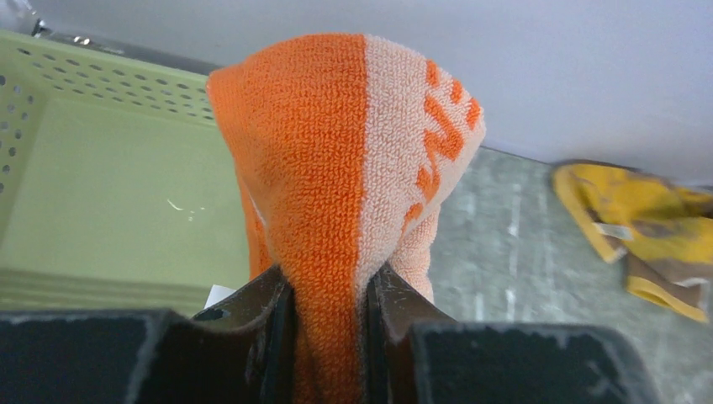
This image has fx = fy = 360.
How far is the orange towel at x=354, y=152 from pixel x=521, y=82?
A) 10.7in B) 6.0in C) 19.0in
A
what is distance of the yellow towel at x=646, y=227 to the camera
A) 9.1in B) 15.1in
B
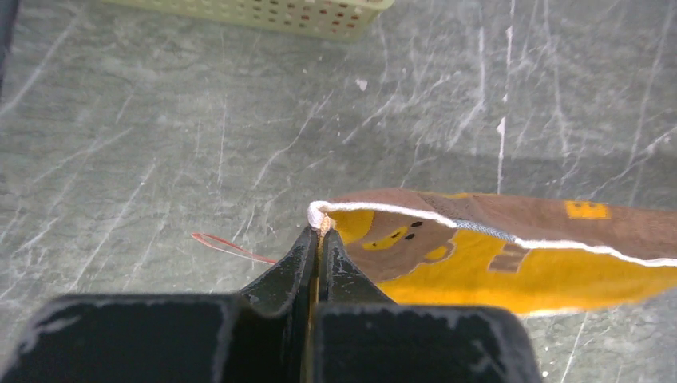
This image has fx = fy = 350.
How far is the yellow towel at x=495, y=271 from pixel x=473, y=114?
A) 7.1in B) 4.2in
A
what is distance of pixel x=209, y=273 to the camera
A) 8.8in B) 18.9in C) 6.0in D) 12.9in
D
